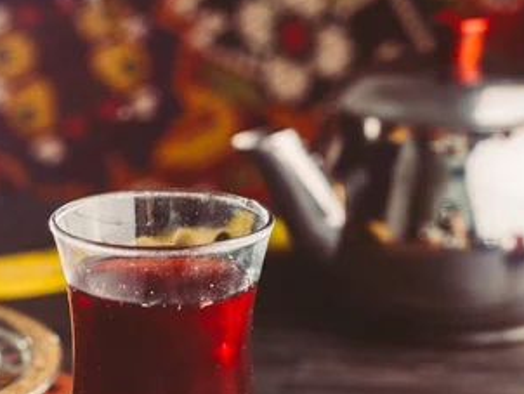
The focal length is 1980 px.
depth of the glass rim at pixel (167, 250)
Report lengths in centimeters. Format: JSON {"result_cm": 50.8}
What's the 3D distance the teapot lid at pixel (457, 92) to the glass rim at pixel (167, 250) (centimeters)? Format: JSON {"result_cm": 29.1}
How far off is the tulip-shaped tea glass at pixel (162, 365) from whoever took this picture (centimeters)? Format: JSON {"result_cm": 52.6}
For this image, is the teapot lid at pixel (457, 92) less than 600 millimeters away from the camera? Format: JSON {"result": false}
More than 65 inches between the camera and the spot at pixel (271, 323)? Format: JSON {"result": false}
